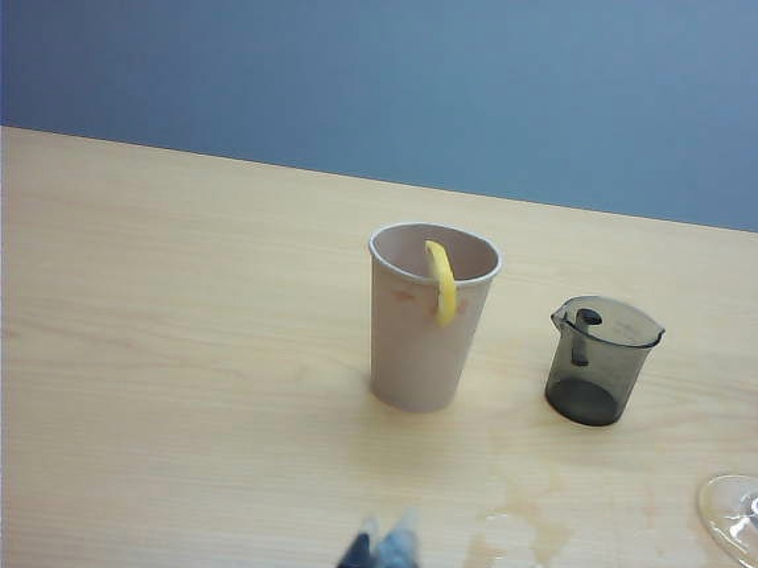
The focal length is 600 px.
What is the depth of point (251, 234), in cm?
52.4
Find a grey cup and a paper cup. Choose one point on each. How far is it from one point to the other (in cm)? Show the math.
Grey cup: pixel (600, 358), depth ≈ 33.9 cm
Paper cup: pixel (429, 315), depth ≈ 30.3 cm
Offset in the image plane ≈ 9.9 cm
Depth offset = 33.9 - 30.3 = 3.6 cm
Distance = √(offset in the image plane² + depth offset²) = √(9.9² + 3.6²) = 10.5 cm
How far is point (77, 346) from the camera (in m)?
0.358
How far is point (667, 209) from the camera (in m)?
0.725
